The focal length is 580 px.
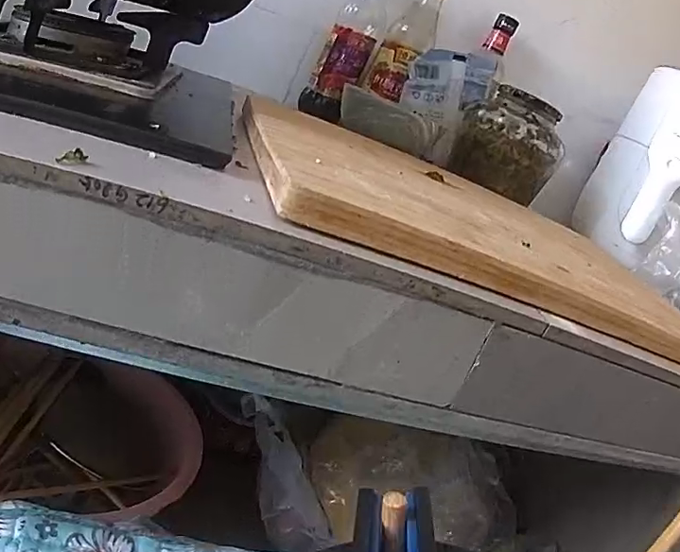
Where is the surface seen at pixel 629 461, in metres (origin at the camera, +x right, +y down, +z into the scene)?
(0.213, 0.133, 0.374)

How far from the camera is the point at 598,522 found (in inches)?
23.55

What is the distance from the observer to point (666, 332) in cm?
35.4

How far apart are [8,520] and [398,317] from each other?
12.31 inches

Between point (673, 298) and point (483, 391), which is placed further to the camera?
point (673, 298)

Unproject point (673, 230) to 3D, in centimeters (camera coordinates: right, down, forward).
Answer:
(37.7, -6.4, 58.6)

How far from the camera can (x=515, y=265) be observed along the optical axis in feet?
1.00

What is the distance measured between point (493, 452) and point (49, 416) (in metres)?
0.57

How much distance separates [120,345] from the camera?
0.26 meters

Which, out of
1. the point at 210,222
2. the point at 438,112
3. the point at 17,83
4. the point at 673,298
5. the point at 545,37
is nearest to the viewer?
the point at 210,222

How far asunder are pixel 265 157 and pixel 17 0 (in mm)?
339

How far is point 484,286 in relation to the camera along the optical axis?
0.986ft

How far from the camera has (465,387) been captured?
0.31 meters

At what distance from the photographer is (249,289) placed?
10.28 inches

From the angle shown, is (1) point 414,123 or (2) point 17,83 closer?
(2) point 17,83

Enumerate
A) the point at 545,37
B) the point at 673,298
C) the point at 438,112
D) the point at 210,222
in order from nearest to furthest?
1. the point at 210,222
2. the point at 673,298
3. the point at 438,112
4. the point at 545,37

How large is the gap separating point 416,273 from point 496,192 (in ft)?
1.31

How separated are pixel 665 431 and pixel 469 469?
0.27 metres

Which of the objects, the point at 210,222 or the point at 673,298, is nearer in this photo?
the point at 210,222

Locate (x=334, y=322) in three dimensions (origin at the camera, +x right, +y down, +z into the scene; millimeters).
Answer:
(-3, 22, 277)

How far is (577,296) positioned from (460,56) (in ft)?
1.50

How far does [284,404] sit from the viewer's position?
0.62 metres

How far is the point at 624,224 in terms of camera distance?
2.172ft
